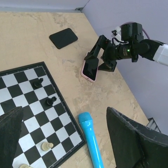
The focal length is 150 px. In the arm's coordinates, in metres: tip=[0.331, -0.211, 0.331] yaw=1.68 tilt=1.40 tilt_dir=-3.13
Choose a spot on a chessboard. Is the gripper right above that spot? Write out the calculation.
Chessboard: at (63, 113)
Going straight down, the gripper lands at: (3, 148)
Gap right in the picture ≈ 0.160 m
Gap up in the picture ≈ 0.118 m
Picture right, in the arm's axes = (cos(yaw), sin(yaw)) = (cos(1.68), sin(1.68)) = (-0.109, 0.994)
Picture up, in the arm's axes = (-sin(yaw), cos(yaw)) = (-0.994, -0.109)
Move = gap right * picture right + gap up * picture up = 0.160 * (-0.109, 0.994) + 0.118 * (-0.994, -0.109) = (-0.135, 0.146) m
Target = tip + move = (0.331, -0.211) + (-0.135, 0.146) = (0.196, -0.065) m
Distance to move = sqrt((-0.135)^2 + 0.146^2) = 0.199 m
Lined up (within 0.02 m)? 0.199 >= 0.02, so no
